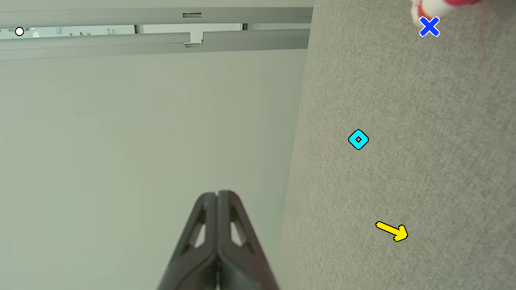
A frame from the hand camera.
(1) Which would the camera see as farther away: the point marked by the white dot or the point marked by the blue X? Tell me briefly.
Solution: the point marked by the white dot
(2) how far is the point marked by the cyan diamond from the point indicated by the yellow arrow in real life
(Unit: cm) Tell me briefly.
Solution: I'd say 7.9 centimetres.
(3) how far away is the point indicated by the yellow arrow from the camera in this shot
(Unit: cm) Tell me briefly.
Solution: Its depth is about 21.5 centimetres.
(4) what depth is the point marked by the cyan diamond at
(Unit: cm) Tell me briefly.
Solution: I'd say 26.8 centimetres.
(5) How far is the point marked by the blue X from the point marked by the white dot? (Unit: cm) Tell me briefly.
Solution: I get 67.3 centimetres.
